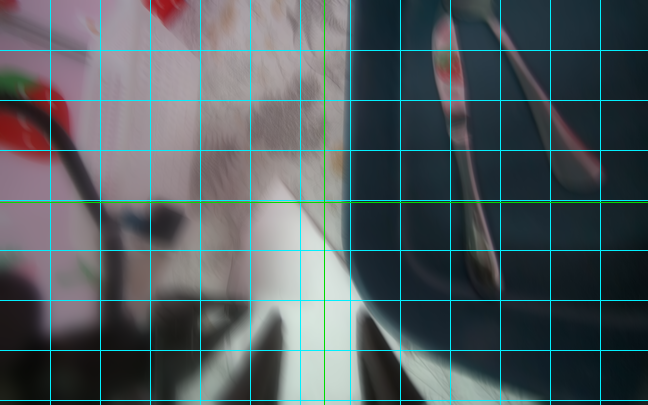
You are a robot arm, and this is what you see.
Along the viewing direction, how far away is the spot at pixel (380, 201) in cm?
15.4 cm.
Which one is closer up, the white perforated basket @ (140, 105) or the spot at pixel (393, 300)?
The spot at pixel (393, 300).
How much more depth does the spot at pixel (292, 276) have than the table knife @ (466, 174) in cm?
8.5 cm.
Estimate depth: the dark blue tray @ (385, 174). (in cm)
16.2 cm.
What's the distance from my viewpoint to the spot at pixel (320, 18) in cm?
23.8 cm.
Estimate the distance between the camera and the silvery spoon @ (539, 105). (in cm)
13.2 cm.
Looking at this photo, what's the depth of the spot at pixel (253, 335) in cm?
26.2 cm.
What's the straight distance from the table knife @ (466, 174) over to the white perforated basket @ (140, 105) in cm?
36.4 cm.
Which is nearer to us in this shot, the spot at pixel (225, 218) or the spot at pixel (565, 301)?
The spot at pixel (565, 301).
